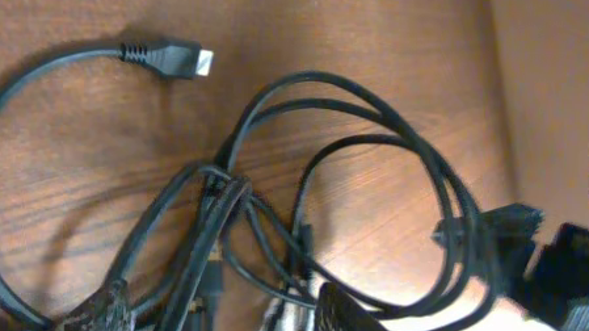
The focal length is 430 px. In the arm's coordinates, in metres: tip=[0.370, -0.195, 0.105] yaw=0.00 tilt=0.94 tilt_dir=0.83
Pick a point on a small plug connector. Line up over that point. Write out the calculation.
Small plug connector: at (176, 58)
Going straight down, the gripper lands at: (39, 265)
Error right in the picture ≈ 0.057 m
Error up in the picture ≈ 0.107 m
Picture right, in the arm's axes = (cos(yaw), sin(yaw)) = (cos(0.00), sin(0.00)) = (1.000, 0.000)
Picture up, in the arm's axes = (-sin(yaw), cos(yaw)) = (0.000, 1.000)
Move = error right * picture right + error up * picture up = 0.057 * (1.000, 0.000) + 0.107 * (0.000, 1.000) = (0.057, 0.107) m
Target = tip + move = (0.370, -0.195) + (0.057, 0.107) = (0.427, -0.088) m
Length of the move = sqrt(0.057^2 + 0.107^2) = 0.121 m
Lined up already (within 0.02 m)? 0.121 >= 0.02, so no
